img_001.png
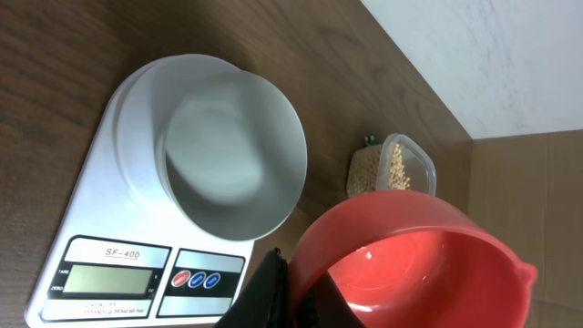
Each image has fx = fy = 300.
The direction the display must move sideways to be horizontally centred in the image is right.
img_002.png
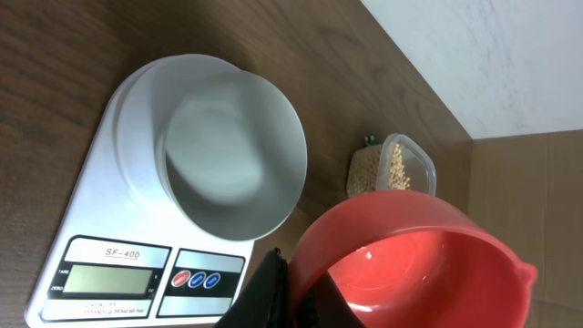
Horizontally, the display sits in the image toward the left.
